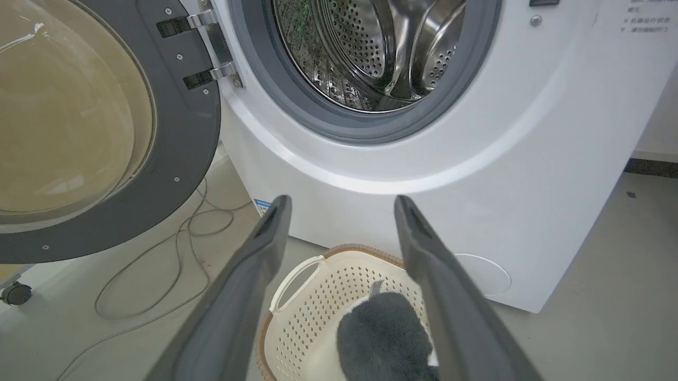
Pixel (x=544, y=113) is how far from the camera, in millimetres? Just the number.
247
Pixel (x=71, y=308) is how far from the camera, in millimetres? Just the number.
645
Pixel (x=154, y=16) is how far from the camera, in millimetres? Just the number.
329
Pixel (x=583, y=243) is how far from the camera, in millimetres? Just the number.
535
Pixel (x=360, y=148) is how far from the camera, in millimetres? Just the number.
400
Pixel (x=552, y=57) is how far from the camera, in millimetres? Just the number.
228
